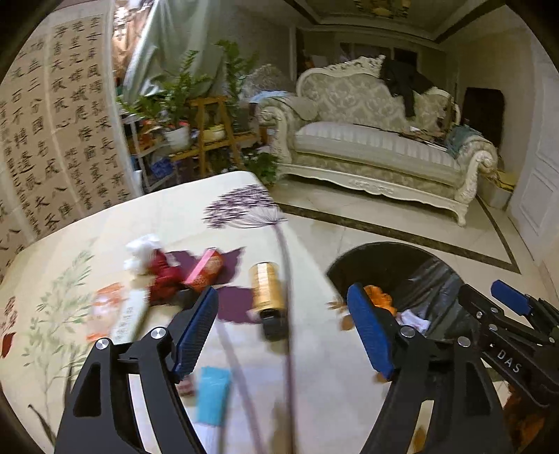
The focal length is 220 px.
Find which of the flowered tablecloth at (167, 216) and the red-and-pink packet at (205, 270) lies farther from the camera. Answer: The flowered tablecloth
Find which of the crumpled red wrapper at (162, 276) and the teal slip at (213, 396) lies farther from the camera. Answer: The crumpled red wrapper
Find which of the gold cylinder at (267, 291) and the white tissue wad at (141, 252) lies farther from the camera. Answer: The white tissue wad
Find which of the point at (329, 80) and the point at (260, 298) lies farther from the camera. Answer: The point at (329, 80)
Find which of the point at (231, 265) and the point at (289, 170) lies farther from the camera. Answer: The point at (289, 170)
